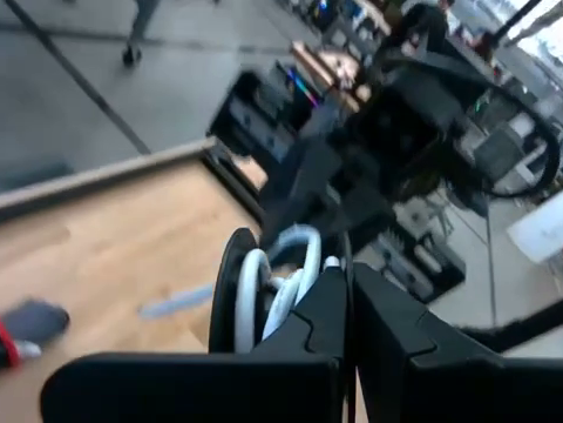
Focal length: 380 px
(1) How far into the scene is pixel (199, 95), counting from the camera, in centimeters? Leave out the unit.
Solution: 259.3
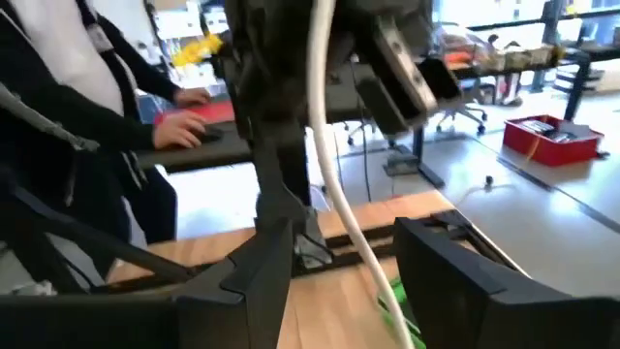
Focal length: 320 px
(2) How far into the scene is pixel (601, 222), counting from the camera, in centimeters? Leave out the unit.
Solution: 177.4
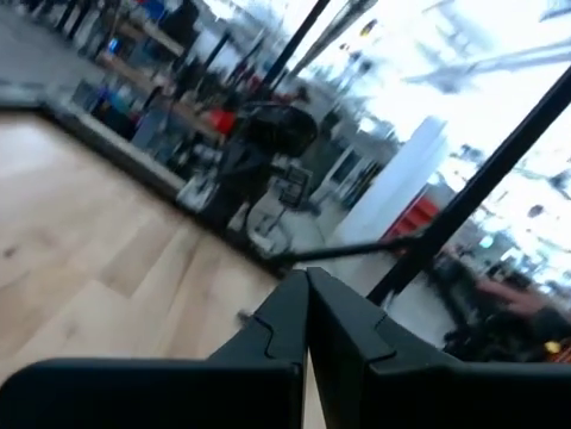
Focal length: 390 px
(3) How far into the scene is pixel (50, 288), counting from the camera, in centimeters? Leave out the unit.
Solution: 34.0
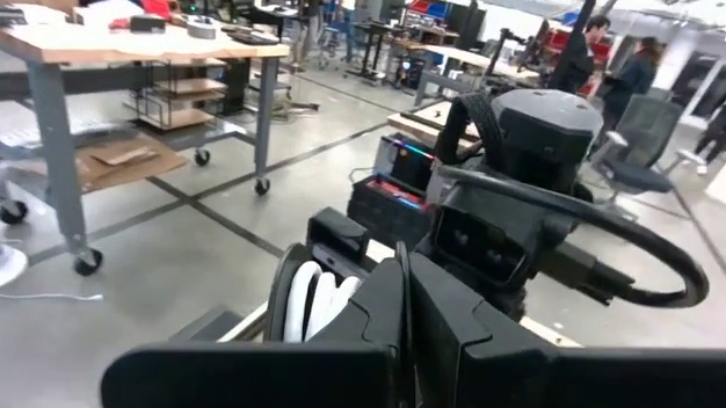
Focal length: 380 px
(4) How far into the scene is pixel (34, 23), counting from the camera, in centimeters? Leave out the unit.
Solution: 123.0
